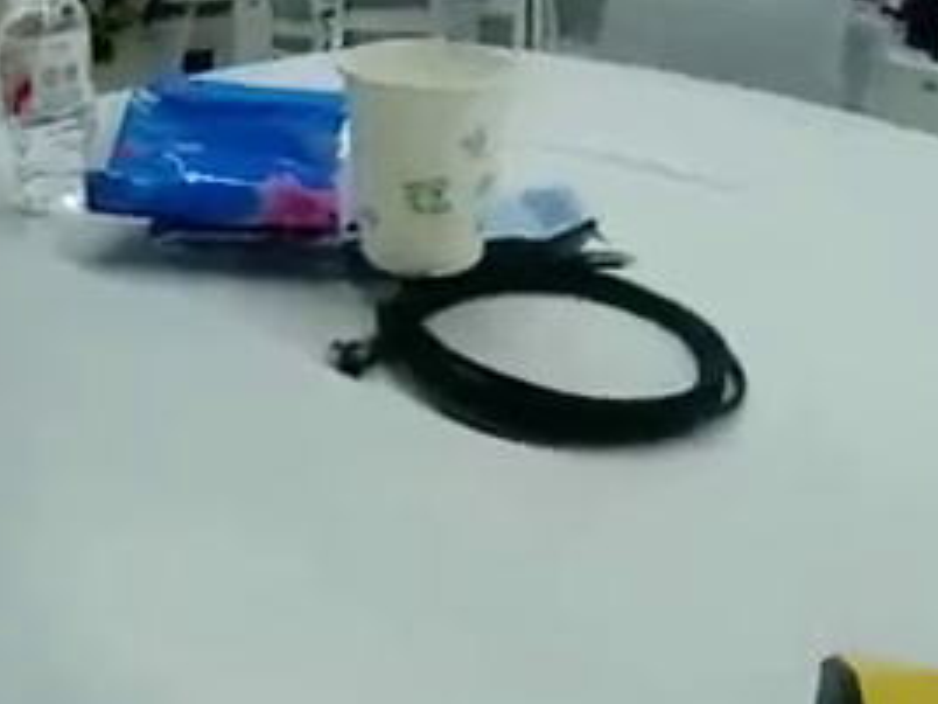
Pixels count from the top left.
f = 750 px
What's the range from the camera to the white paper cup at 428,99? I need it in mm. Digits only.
255
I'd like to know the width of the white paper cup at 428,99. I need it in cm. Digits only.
5.6
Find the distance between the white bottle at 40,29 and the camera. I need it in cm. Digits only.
38.9
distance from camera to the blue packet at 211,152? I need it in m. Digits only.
0.360
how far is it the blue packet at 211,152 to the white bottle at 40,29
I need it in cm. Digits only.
15.2
